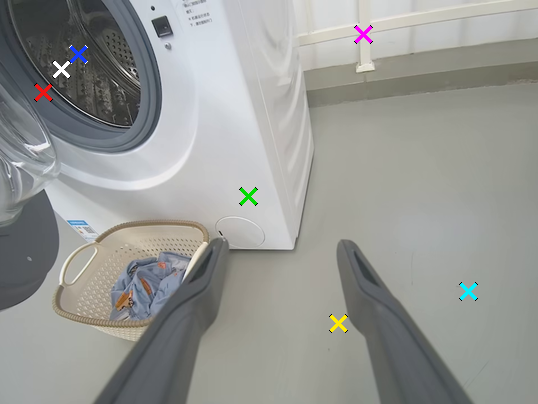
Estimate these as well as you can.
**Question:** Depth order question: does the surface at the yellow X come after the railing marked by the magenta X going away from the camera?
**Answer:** No

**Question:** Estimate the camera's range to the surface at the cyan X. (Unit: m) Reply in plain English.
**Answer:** The scene depth at the surface at the cyan X is 0.453 metres.

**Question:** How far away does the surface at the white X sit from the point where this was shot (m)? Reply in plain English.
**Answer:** The z-distance from the camera to the surface at the white X is 0.542 metres.

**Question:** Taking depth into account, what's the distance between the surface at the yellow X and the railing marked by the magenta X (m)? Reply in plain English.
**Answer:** A straight line from the surface at the yellow X to the railing marked by the magenta X would be 1.015 metres long.

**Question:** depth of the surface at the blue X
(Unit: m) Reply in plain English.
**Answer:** From where the picture was taken, the surface at the blue X is about 0.570 metres away.

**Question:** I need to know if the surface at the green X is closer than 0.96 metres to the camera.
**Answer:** Yes

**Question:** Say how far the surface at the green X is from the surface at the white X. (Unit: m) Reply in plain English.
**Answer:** Taking depth into account, the surface at the green X and the surface at the white X are 0.454 metres apart.

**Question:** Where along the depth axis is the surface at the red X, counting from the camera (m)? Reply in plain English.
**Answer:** The surface at the red X appears at a camera distance of 0.514 metres.

